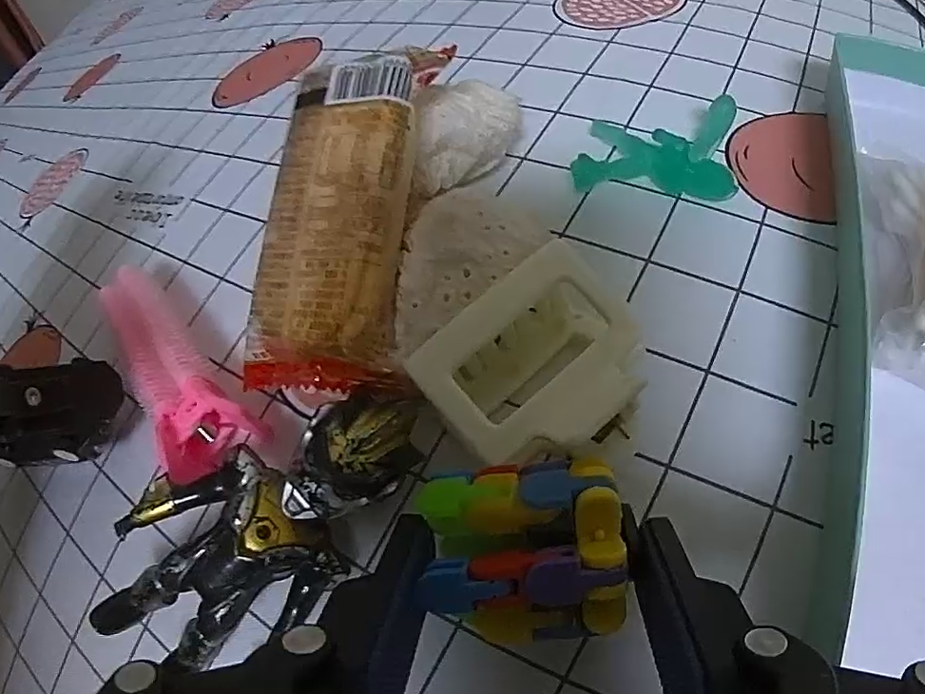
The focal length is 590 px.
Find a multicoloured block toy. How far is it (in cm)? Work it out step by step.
Position in the image: (529, 562)
Endpoints: (436, 559), (624, 544)
Size in pixels = √((624 - 436)² + (559 - 544)²) = 189 px
Physical size ≈ 3.6 cm
Distance = focal length × physical size / size in pixels = 590 × 3.6 / 189 = 11.2 cm
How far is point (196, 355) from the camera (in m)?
0.164
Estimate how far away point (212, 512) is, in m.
0.156
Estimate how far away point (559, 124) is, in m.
0.207
